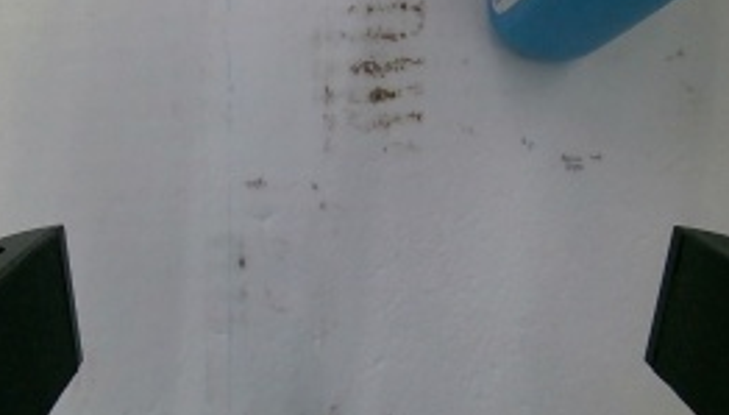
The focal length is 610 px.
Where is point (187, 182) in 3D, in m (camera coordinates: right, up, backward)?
(-0.071, 0.010, -0.236)

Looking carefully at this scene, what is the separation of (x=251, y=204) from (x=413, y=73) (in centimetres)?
8.2

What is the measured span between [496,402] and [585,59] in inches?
5.54

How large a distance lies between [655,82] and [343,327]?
157mm

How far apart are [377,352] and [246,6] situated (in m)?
0.147

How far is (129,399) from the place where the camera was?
0.232 meters

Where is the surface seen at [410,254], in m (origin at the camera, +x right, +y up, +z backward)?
(0.018, -0.019, -0.243)

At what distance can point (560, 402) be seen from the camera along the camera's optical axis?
0.247 meters

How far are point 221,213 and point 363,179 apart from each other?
0.190 ft

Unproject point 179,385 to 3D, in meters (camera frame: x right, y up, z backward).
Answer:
(-0.075, -0.072, -0.234)

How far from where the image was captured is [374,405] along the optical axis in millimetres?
240

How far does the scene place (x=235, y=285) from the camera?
0.237 metres

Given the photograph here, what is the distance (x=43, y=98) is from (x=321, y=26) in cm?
11.5

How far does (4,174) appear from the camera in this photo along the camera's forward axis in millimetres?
231

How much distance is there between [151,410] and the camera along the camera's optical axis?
23.3 cm

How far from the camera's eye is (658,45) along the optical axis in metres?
0.253

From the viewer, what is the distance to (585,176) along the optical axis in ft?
0.818

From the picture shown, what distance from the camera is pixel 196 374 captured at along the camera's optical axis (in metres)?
0.235
